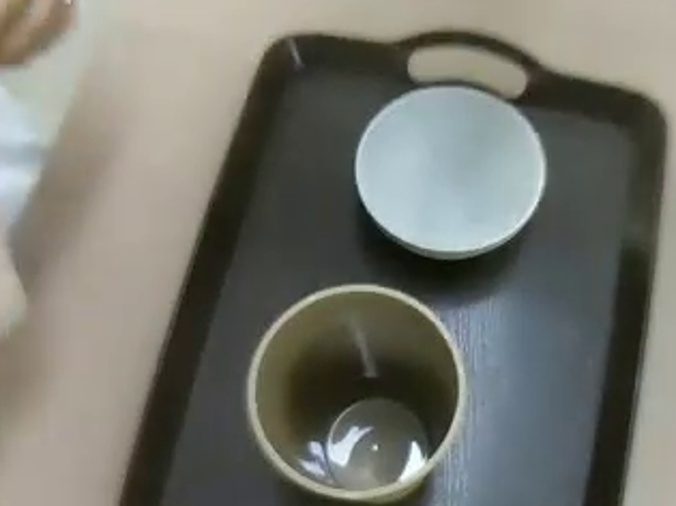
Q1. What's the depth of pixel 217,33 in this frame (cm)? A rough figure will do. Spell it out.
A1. sixty centimetres

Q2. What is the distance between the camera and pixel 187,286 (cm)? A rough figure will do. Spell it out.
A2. forty-nine centimetres

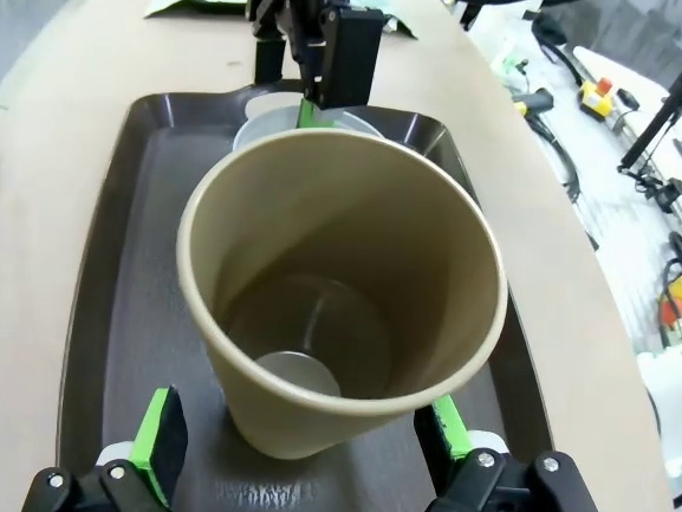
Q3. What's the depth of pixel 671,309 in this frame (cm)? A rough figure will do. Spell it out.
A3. fifty-two centimetres

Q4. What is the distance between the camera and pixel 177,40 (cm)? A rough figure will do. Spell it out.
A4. forty-four centimetres

